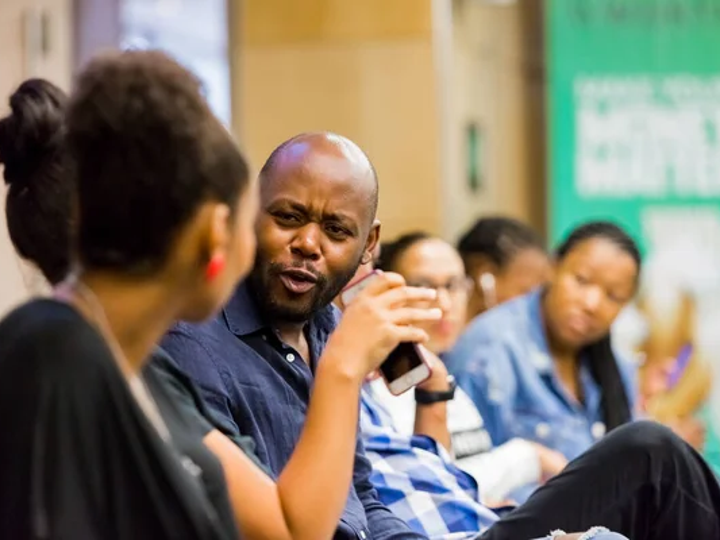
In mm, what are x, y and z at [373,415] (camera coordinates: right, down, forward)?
(22, 242, 3936)

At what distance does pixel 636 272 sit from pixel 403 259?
25.4 inches

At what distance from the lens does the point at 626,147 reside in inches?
342

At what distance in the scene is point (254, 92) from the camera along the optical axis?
7614 mm

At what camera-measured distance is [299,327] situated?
318cm

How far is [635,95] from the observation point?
28.7 feet

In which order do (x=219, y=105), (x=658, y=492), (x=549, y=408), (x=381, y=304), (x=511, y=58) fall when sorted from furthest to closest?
(x=511, y=58) > (x=219, y=105) > (x=549, y=408) > (x=658, y=492) > (x=381, y=304)

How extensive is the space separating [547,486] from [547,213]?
18.8ft

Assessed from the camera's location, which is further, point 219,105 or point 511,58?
point 511,58

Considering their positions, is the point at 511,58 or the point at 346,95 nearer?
the point at 346,95

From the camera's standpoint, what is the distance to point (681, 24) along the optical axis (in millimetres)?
8895

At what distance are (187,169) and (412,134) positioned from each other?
5486 millimetres

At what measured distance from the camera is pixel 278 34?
766cm

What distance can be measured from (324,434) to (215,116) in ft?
1.72

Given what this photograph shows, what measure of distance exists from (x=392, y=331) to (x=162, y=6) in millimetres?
4754

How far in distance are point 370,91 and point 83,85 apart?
18.1 feet

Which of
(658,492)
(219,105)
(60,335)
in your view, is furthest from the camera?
(219,105)

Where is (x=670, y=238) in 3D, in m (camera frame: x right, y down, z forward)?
(1.14, -0.12, 8.69)

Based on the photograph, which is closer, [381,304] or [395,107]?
[381,304]

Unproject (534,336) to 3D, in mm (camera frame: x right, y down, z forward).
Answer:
(432, 166, 5863)

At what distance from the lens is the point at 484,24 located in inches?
364

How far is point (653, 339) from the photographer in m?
8.48

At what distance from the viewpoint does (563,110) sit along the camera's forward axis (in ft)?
28.9
